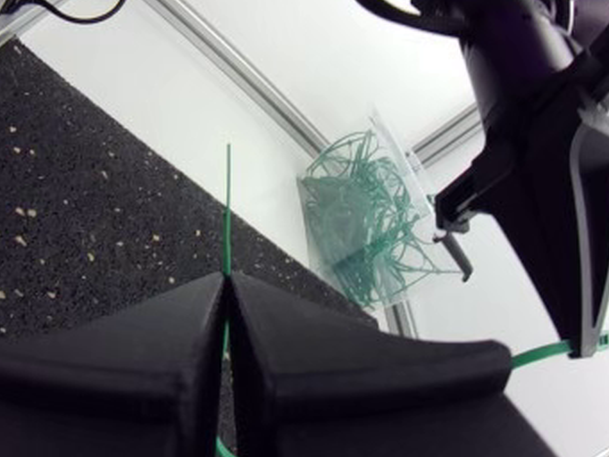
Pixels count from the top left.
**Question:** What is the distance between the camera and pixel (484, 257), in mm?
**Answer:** ~691 mm

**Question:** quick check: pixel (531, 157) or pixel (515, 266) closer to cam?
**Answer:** Pixel (531, 157)

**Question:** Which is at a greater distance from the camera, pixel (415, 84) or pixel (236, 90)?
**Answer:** Pixel (415, 84)

